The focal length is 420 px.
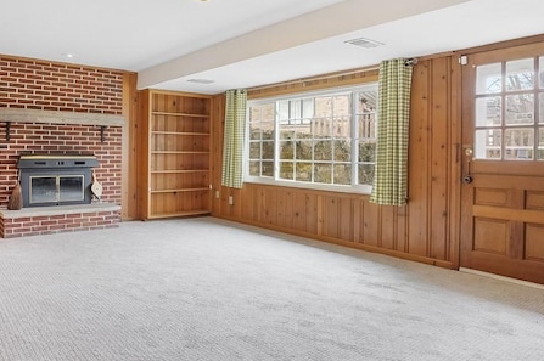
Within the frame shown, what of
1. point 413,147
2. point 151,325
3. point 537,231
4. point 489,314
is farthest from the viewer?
point 413,147

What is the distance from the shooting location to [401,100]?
185 inches

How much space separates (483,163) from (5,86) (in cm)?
585

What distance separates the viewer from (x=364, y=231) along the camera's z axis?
17.3ft

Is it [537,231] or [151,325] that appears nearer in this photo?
[151,325]

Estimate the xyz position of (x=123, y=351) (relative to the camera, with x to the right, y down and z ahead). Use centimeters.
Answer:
(-84, 96, 237)

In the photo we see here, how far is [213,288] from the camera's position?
11.6ft

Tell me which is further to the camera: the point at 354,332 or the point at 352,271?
the point at 352,271

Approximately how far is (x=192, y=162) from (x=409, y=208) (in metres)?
3.98

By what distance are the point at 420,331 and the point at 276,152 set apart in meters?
3.98

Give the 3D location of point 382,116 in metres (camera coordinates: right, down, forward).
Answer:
(1.23, -0.73, 4.89)

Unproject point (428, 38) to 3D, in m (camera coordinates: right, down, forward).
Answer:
(1.39, -1.28, 3.88)

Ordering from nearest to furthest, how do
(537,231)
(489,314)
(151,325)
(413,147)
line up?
1. (151,325)
2. (489,314)
3. (537,231)
4. (413,147)

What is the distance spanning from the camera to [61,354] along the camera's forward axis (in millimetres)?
2293

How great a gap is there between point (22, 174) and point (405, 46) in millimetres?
5014

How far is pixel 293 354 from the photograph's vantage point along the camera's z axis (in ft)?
8.10

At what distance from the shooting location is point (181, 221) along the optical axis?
22.3 ft

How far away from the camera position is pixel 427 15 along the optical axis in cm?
321

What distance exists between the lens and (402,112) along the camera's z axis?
15.5ft

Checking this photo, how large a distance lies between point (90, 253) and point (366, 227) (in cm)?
319

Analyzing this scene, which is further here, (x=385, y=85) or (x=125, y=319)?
(x=385, y=85)

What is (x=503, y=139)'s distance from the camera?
4.17 metres

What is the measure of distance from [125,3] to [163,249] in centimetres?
270
